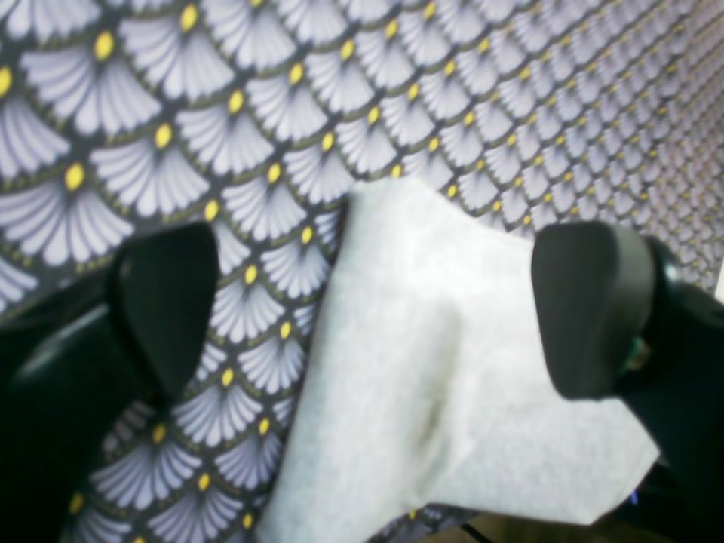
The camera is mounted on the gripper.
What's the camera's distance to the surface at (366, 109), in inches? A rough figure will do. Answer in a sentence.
Along the camera's viewing axis, the surface at (366, 109) is 7 inches out.
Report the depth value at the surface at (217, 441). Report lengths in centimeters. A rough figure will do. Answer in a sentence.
In camera coordinates, the surface at (217, 441) has a depth of 15 centimeters.
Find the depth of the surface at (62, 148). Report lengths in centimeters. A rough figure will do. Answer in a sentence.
In this image, the depth of the surface at (62, 148) is roughly 12 centimeters.
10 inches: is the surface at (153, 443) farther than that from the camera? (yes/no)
no
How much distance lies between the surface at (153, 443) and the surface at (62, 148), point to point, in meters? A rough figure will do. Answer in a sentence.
From the surface at (153, 443) to the surface at (62, 148) it is 0.10 meters.
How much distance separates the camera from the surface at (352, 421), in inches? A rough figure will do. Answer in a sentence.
In camera coordinates, the surface at (352, 421) has a depth of 6 inches.
